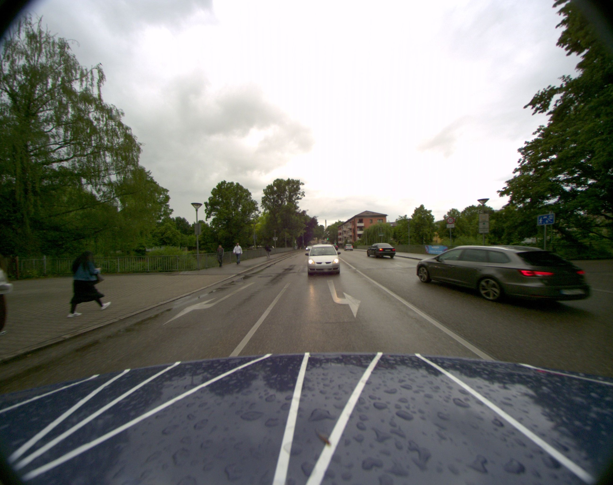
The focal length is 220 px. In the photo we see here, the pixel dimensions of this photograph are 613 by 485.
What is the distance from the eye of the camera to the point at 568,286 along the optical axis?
13.3 ft

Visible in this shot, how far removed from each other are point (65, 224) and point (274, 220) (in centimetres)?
4567

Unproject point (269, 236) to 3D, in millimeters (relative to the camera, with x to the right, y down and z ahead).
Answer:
(-13030, -2780, 73472)

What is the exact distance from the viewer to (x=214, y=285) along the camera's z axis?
31.0 ft

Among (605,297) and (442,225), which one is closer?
(605,297)

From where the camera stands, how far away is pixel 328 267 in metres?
11.3

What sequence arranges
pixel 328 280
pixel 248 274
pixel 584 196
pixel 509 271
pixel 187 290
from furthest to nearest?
pixel 584 196, pixel 248 274, pixel 328 280, pixel 187 290, pixel 509 271

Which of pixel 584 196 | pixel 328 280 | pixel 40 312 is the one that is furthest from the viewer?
pixel 584 196

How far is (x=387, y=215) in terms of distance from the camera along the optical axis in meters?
78.4

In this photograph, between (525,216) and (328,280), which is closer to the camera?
(328,280)

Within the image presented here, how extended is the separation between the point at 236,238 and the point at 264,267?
4550 centimetres

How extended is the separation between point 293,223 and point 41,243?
48933 millimetres

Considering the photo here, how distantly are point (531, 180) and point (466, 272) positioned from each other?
63.3 feet

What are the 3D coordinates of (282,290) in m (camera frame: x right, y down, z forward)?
(-0.94, 1.68, 7.91)

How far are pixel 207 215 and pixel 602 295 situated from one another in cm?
6635

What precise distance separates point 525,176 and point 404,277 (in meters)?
17.4

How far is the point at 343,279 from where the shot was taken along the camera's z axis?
32.9 ft

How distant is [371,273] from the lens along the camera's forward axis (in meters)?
11.5

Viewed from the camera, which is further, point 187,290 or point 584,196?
point 584,196

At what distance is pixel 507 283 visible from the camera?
516 centimetres

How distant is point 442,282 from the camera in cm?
711

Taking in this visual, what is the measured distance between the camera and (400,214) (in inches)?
2593

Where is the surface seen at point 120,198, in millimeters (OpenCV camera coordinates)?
(-18440, -4611, 21254)
